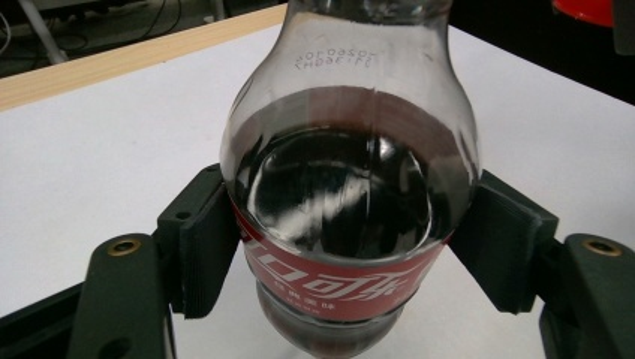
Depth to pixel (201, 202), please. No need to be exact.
8 cm.
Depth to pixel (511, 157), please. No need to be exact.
31 cm.
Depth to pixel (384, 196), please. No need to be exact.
6 cm.
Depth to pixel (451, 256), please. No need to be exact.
24 cm.
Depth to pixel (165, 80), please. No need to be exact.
35 cm.
